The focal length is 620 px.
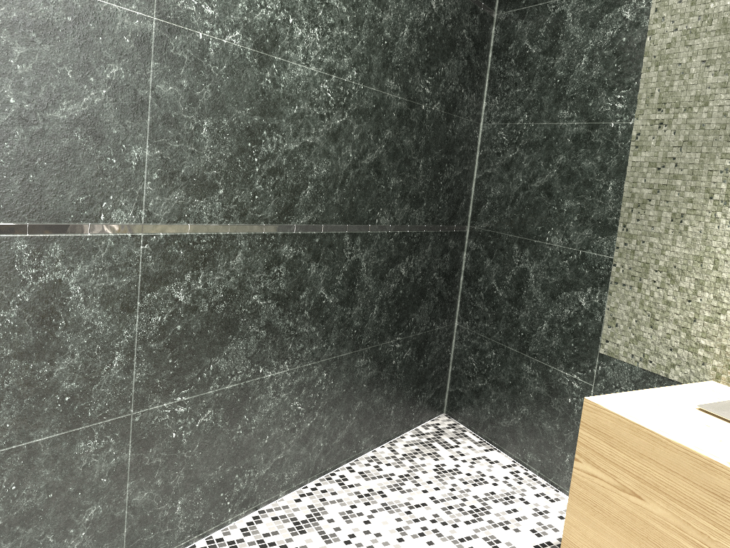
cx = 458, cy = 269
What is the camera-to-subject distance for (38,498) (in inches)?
62.9

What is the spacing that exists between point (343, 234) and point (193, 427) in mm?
901

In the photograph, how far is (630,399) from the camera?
6.09 ft

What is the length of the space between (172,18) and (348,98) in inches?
30.2

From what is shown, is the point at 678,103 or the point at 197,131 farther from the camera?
the point at 678,103

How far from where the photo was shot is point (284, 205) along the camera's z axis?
2176 mm

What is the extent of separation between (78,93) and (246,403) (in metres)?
1.14

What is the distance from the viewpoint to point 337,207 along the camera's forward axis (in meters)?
2.43

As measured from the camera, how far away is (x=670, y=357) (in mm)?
2329

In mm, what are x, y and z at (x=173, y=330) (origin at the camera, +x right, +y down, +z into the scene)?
(-854, 184, 1868)

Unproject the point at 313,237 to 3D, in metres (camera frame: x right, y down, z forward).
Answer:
(-0.54, -0.12, 2.33)

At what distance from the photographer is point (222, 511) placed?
2.17 meters

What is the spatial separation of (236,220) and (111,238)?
1.36 ft

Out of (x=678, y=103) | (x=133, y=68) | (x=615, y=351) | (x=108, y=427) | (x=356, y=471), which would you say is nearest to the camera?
(x=133, y=68)

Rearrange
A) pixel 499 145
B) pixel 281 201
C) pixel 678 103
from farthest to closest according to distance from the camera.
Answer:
pixel 499 145 → pixel 678 103 → pixel 281 201

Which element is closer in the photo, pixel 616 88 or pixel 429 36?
pixel 616 88

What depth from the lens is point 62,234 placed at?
5.05 ft

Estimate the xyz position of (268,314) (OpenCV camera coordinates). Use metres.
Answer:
(-0.67, 0.16, 2.20)

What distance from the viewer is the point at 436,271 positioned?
319 centimetres

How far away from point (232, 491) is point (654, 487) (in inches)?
57.0

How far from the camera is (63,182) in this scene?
1.52 metres

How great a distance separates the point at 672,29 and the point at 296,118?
1439 millimetres

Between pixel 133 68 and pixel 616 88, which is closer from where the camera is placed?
pixel 133 68
